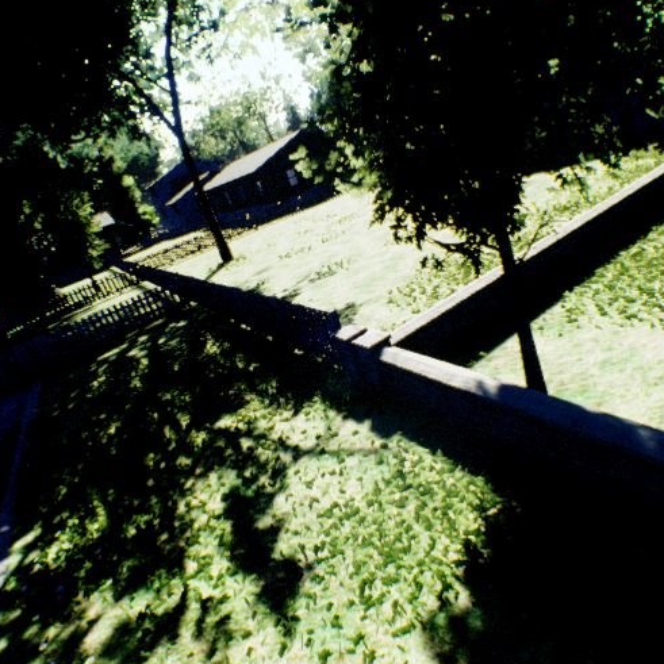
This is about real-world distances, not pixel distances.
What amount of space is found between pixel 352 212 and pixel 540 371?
22076mm

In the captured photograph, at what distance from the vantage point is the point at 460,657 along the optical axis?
356cm

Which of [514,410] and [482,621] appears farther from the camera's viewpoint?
[514,410]

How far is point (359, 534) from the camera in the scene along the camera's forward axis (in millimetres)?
4823

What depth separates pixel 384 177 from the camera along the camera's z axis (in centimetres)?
539

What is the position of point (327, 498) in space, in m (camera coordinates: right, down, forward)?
(-0.06, 2.01, 5.48)

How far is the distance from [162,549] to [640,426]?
5403 mm

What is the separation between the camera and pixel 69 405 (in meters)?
11.4

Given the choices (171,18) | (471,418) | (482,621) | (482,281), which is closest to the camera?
(482,621)

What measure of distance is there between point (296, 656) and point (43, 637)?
3096mm

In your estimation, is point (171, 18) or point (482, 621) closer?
point (482, 621)

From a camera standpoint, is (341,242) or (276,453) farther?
(341,242)

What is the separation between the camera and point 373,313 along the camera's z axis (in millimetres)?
10414

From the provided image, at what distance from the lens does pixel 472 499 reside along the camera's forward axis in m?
4.75

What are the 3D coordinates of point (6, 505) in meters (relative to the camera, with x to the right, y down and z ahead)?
(-5.64, 2.95, 7.56)

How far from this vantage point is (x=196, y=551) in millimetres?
5281

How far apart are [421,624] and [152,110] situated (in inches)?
996

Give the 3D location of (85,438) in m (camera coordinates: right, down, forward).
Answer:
(-5.13, 2.19, 9.06)

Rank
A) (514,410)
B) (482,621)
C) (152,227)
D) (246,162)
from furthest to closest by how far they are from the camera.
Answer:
(152,227) > (246,162) > (514,410) > (482,621)

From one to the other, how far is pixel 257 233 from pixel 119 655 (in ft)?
99.4

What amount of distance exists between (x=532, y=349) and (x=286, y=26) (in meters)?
4.77

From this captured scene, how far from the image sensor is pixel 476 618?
3771 mm

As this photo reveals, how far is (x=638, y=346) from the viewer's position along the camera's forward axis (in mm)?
6192
